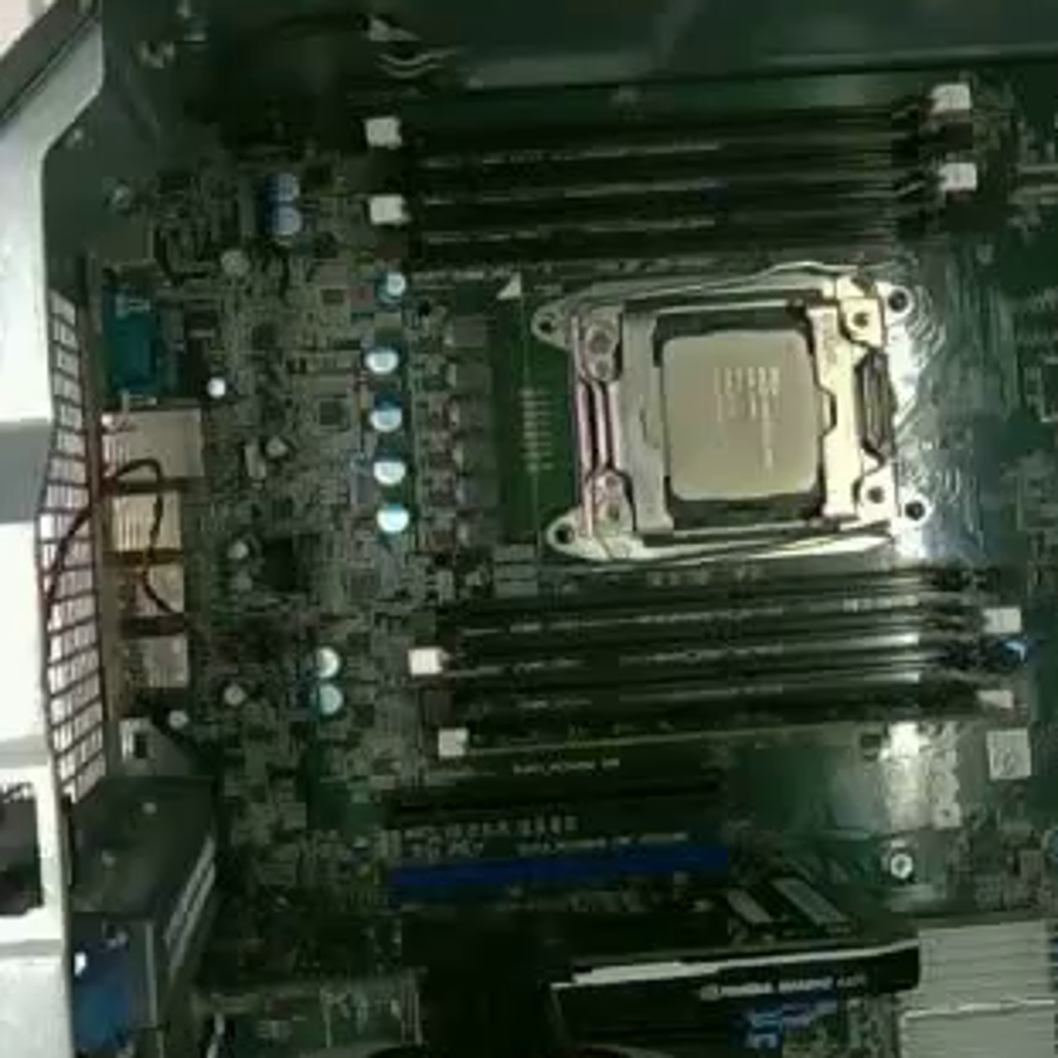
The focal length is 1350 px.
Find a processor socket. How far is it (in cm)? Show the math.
Position in the image: (729, 396)
Endpoints: (577, 422), (893, 406)
Size in the image = √((893 − 577)² + (422 − 406)²) = 316 px
Physical size ≈ 8.4 cm
Depth = focal length × physical size ÷ size in the image = 1350 × 8.4 ÷ 316 = 35.9 cm
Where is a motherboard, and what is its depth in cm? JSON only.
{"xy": [678, 525], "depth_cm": 35.3}
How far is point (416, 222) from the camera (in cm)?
35.5
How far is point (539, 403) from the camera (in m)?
0.357
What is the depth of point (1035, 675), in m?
0.359
